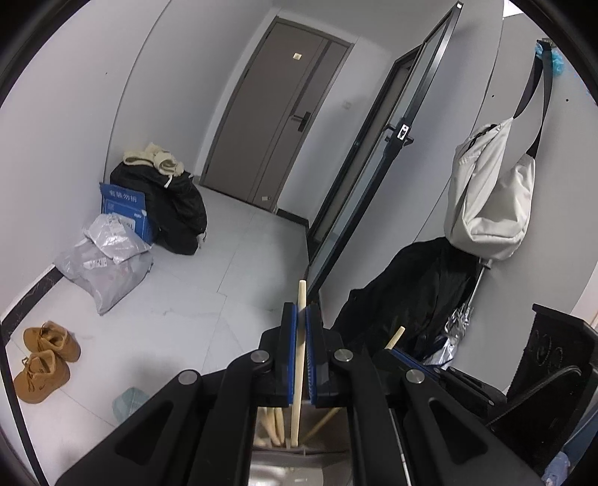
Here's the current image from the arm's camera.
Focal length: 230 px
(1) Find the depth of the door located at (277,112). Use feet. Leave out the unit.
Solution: 6.2
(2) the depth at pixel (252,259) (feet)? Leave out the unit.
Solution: 4.8
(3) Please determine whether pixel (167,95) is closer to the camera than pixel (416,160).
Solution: no
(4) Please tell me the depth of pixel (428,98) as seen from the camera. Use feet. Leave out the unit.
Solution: 2.3
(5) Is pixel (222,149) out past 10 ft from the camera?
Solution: no
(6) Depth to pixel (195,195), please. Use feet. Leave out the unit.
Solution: 3.5
